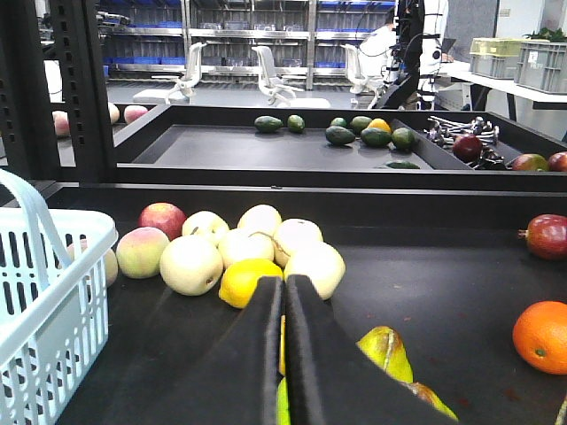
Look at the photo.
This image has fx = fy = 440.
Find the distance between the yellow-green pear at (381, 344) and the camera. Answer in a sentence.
The depth is 41.0 centimetres.
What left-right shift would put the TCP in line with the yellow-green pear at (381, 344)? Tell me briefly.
Looks like 9.5 centimetres to the right.
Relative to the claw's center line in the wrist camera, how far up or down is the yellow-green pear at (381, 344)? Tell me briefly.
Should be 20.3 centimetres down.
